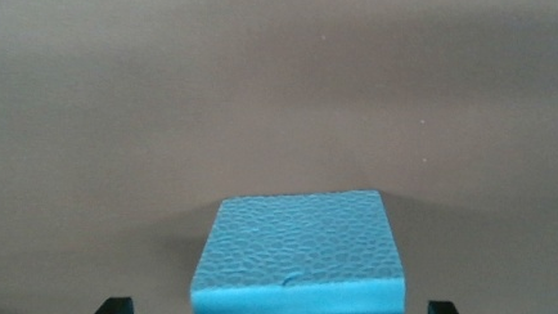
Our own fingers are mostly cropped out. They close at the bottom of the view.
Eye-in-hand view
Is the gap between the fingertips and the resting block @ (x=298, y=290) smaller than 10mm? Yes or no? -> no
